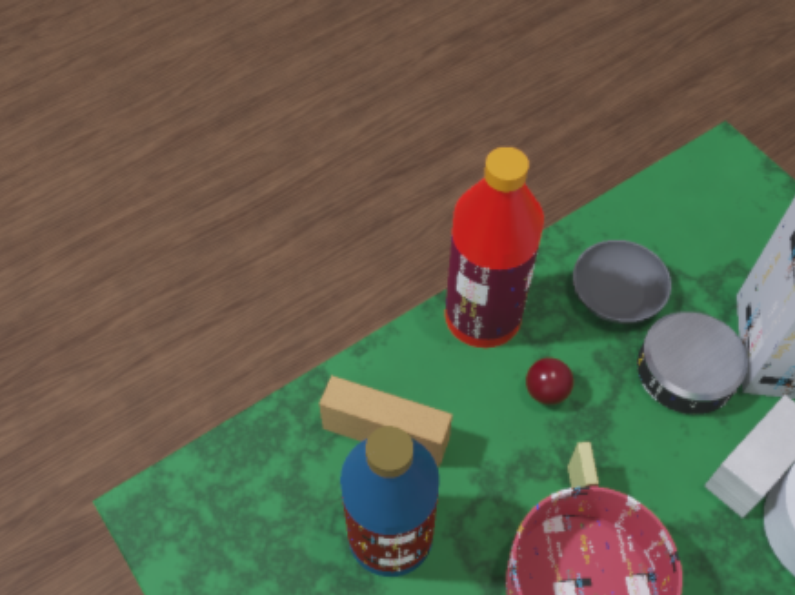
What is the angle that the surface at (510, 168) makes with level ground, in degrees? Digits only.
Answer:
1
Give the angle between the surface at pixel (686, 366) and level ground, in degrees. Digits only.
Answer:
0
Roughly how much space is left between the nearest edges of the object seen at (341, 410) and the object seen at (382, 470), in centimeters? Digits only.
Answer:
3.3
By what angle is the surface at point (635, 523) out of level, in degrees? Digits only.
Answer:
88
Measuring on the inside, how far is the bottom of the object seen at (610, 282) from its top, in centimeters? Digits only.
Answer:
1.9
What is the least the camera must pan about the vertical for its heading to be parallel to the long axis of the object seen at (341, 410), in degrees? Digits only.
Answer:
71
